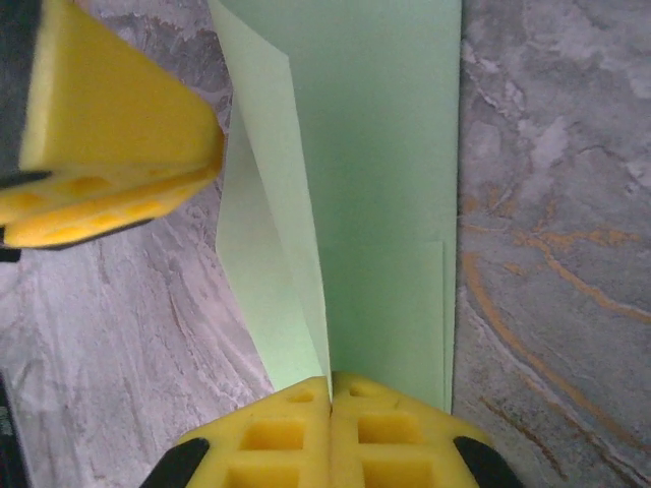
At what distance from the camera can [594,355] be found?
68 millimetres

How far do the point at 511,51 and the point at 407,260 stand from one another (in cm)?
5.1

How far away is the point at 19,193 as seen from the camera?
7.8 centimetres

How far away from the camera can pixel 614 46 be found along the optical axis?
0.07 m

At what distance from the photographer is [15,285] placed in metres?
0.41

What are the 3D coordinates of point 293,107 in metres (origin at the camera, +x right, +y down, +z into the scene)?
(-0.011, -0.044, 0.127)

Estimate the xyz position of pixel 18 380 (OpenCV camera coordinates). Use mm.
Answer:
(-274, 121, 349)

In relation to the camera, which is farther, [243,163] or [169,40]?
[169,40]

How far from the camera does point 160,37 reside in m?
0.22

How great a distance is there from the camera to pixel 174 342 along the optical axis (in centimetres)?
16.7

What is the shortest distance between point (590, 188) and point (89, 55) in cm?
9.8

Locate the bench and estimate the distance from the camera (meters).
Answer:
(549, 202), 0.076 meters

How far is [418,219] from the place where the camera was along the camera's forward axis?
93 mm

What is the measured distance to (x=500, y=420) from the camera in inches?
3.04

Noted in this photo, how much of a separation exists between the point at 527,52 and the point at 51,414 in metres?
0.34

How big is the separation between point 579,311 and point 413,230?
3.7 centimetres

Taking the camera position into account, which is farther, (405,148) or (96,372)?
(96,372)

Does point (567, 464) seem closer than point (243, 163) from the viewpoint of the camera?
Yes
